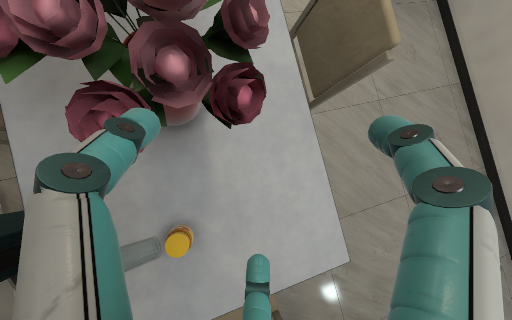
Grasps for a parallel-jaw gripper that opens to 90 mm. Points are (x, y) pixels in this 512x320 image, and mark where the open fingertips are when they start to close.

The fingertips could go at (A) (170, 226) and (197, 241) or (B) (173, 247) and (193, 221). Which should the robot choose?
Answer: A

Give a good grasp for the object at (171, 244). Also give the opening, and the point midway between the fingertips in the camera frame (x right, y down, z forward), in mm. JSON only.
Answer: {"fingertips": [[163, 234], [195, 245]], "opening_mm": 87, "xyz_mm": [-200, 210, 562]}

